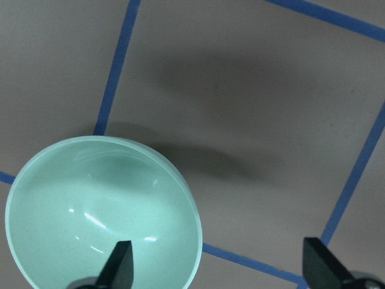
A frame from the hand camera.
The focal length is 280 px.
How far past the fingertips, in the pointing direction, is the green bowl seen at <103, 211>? 100mm.
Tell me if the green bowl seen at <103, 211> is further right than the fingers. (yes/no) No.
